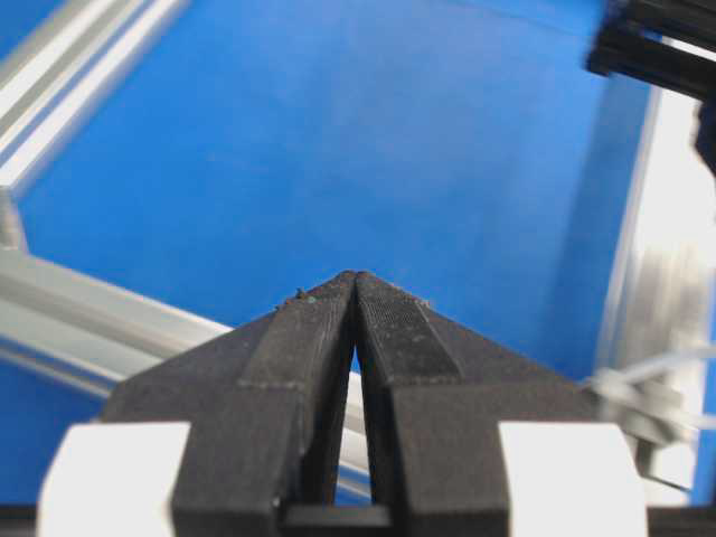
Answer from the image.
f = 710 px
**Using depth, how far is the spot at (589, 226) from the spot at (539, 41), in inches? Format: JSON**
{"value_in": 4.9}

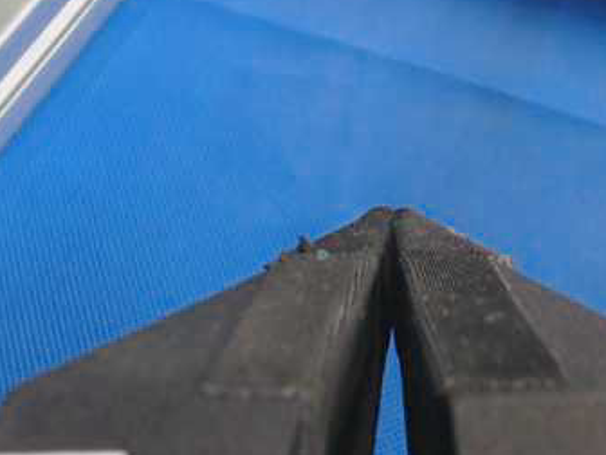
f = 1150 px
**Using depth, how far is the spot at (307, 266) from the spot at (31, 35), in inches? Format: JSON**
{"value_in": 7.4}

